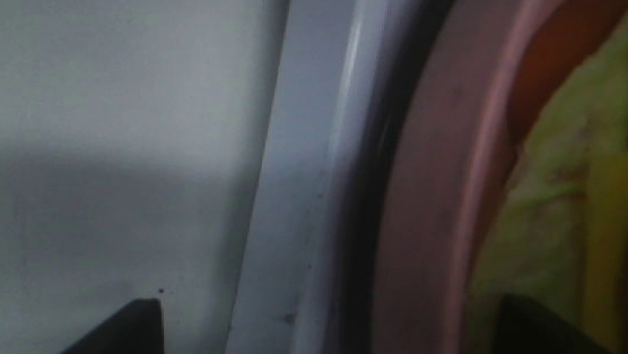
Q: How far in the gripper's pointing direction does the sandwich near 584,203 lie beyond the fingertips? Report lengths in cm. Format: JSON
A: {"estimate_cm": 0.8}
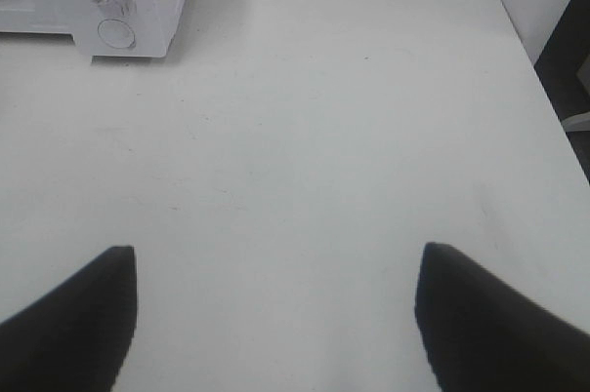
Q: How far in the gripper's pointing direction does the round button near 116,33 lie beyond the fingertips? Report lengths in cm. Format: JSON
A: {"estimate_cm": 41.1}
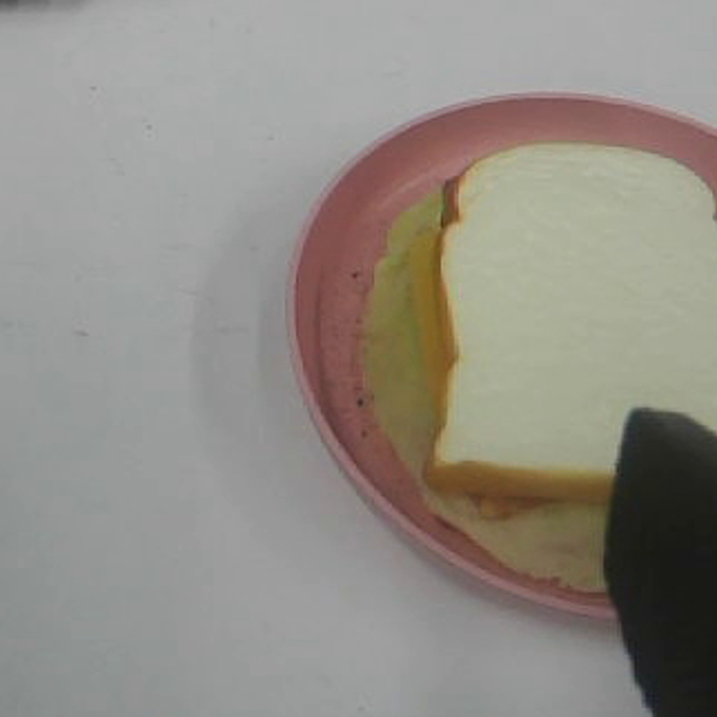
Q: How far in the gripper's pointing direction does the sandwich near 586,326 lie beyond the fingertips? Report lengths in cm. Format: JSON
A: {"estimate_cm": 21.5}
